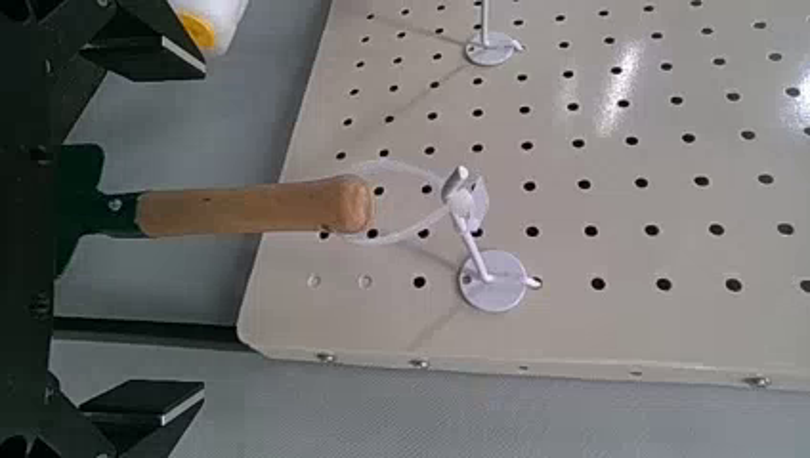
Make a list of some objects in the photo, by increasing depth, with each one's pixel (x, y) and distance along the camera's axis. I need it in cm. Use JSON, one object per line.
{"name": "wooden handle trowel", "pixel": [339, 203], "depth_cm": 13.4}
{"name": "white plastic hook", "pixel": [493, 281], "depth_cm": 20.4}
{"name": "beige pegboard", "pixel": [648, 163], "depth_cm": 22.4}
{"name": "white plastic hook", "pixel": [488, 48], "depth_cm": 28.7}

